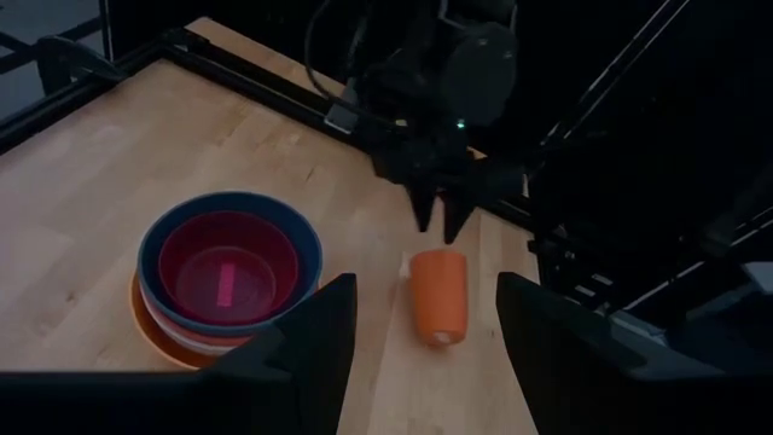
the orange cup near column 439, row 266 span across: 6.4 centimetres.
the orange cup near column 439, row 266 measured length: 11.1 centimetres.
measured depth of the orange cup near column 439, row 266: 47.4 centimetres.
